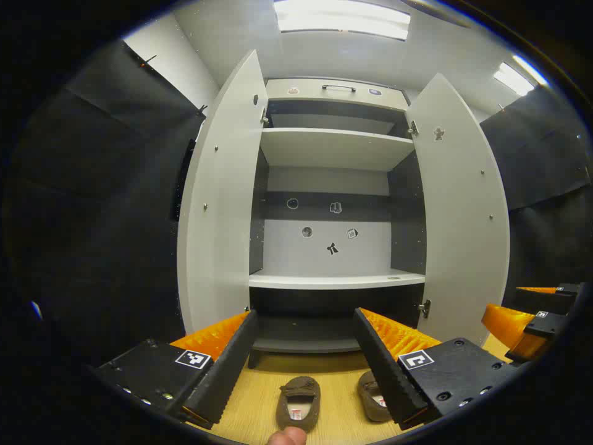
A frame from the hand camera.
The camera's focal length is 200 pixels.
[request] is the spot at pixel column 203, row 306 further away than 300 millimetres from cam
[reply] No.
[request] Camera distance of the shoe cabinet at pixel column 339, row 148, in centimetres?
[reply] Roughly 58.3 centimetres.
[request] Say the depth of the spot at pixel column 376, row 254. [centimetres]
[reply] The depth is 70.4 centimetres.
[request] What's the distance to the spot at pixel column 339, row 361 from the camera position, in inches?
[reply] Close to 16.7 inches.
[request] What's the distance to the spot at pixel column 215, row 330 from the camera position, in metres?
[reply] Somewhere near 0.106 metres.
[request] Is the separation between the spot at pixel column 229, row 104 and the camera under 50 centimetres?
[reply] Yes.
